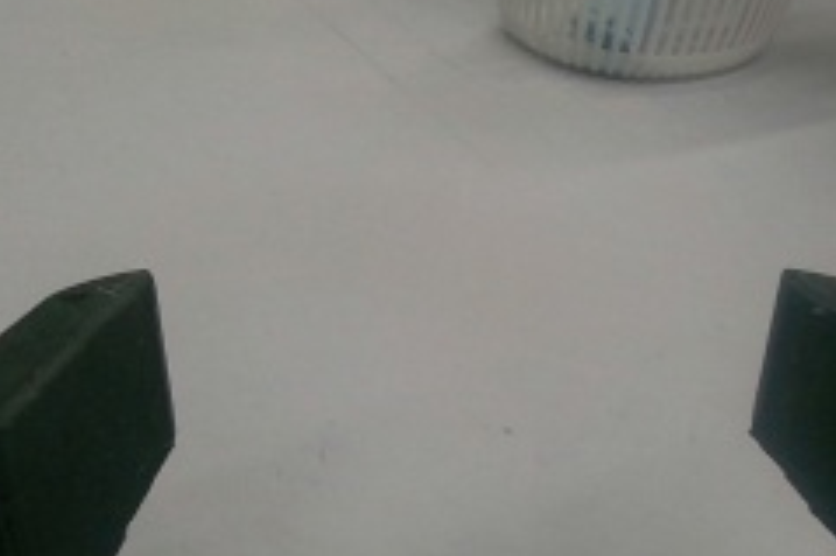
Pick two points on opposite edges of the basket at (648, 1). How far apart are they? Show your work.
True span: about 11.9 cm
Opposite edges: (498, 12), (785, 12)
Apparent span = 785 - 498 = 287 px
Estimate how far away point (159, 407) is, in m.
0.099
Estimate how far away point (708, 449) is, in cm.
17.5
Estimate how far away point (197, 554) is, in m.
0.146
